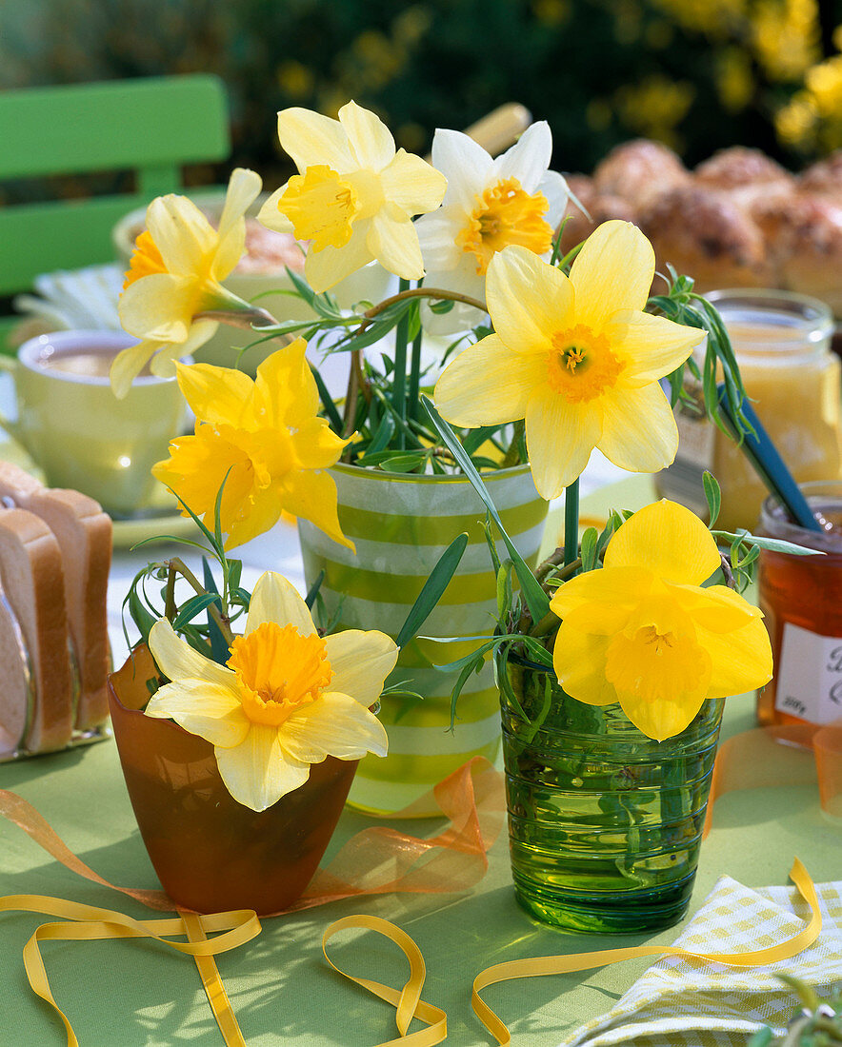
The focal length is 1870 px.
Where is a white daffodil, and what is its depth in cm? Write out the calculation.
Pixel: (275, 695)
Opposite edges: (150, 700), (380, 691)
Apparent span = √((380 - 150)² + (700 - 691)²) = 230 px
True span ≈ 8.0 cm
Distance = focal length × true span / apparent span = 1870 × 8.0 / 230 = 65.0 cm
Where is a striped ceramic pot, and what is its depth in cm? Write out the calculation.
Pixel: (390, 594)
Opposite edges: (421, 478), (421, 814)
Apparent span = 814 - 478 = 336 px
True span ≈ 13.4 cm
Distance = focal length × true span / apparent span = 1870 × 13.4 / 336 = 74.6 cm
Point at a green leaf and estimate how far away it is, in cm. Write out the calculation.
Pixel: (474, 479)
Opposite edges: (427, 397), (544, 615)
Apparent span = √((544 - 427)² + (615 - 397)²) = 247 px
True span ≈ 8.8 cm
Distance = focal length × true span / apparent span = 1870 × 8.8 / 247 = 66.6 cm
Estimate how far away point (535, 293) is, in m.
0.631
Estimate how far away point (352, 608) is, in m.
0.749
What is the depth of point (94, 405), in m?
0.961
